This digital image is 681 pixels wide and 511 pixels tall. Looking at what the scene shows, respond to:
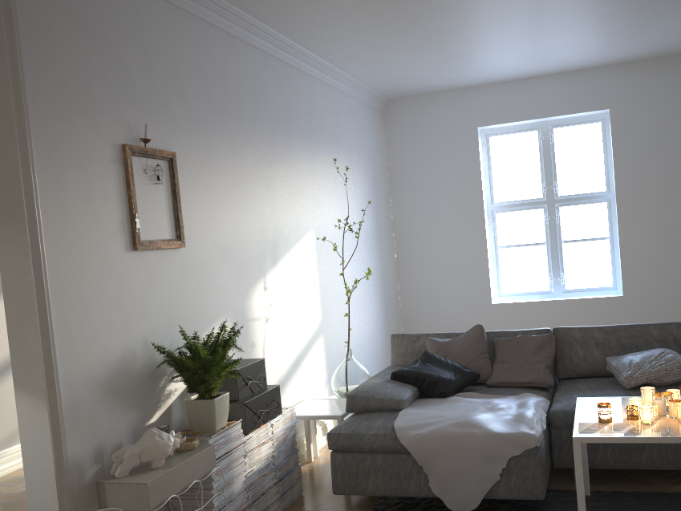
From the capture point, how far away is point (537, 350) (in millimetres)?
4389

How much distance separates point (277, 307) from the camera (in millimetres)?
4505

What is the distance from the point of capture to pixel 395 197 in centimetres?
717

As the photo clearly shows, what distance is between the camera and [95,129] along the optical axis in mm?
3020

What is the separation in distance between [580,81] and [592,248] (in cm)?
156

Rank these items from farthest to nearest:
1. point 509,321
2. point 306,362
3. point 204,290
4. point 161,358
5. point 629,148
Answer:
point 509,321 → point 629,148 → point 306,362 → point 204,290 → point 161,358

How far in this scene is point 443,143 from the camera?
6.98m

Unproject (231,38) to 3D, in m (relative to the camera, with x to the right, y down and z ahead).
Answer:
(-0.64, -1.27, 4.24)

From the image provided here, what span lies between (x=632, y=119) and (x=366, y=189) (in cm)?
247

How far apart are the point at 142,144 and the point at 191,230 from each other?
0.52 metres

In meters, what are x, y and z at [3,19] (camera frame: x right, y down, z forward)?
(-1.20, -0.84, 2.61)

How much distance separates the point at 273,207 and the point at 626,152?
11.7 ft

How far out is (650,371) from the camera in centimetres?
384

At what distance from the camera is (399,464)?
11.6 feet

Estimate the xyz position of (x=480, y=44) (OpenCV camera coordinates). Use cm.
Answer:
(105, -158, 535)

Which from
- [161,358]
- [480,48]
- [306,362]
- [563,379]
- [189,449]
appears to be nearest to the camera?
[189,449]

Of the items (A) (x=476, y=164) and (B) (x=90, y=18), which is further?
(A) (x=476, y=164)

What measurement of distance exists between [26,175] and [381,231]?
4.44 meters

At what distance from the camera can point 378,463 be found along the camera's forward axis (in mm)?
3573

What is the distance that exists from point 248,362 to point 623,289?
412cm

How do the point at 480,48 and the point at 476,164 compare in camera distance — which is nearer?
the point at 480,48

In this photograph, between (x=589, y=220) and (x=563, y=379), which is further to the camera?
(x=589, y=220)

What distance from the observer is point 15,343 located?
2.66m
